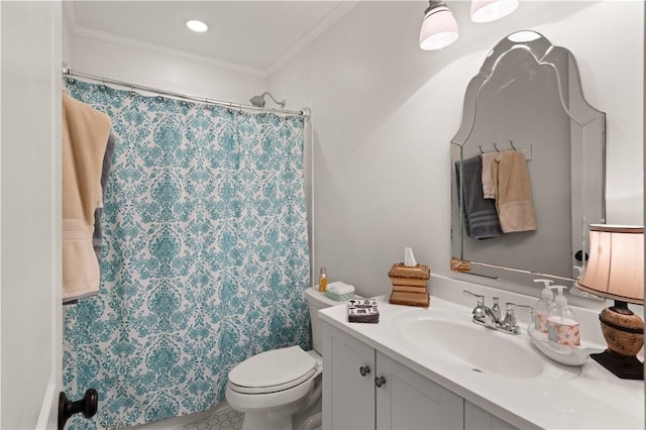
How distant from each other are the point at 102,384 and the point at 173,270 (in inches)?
26.0

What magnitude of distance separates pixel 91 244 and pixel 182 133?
40.3 inches

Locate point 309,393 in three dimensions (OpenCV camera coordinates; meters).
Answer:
(-0.07, 0.90, 1.64)

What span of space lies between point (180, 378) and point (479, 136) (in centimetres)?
199

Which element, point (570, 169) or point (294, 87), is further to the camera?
point (294, 87)

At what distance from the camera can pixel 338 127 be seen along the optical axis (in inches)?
81.0

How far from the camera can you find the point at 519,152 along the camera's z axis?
1.19m

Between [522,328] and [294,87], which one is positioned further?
[294,87]

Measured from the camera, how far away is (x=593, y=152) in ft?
3.30

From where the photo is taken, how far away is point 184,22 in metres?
2.13

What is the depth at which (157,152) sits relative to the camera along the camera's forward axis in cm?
179

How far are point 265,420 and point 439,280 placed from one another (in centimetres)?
111

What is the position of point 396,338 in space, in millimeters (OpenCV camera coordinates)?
(245, 414, 1080)

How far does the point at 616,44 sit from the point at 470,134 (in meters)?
0.49

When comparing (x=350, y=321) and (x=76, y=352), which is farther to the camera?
(x=76, y=352)

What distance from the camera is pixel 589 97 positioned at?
101cm

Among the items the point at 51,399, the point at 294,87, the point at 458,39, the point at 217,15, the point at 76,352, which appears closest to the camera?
the point at 51,399

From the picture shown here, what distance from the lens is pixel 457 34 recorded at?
4.16ft

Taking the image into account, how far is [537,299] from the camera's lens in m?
1.14

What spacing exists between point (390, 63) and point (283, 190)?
3.33ft

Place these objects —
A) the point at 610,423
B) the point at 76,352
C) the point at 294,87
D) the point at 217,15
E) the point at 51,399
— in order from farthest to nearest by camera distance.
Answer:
the point at 294,87 → the point at 217,15 → the point at 76,352 → the point at 610,423 → the point at 51,399

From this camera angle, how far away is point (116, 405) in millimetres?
1709

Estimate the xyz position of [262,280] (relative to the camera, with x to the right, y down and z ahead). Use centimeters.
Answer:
(-39, 43, 211)
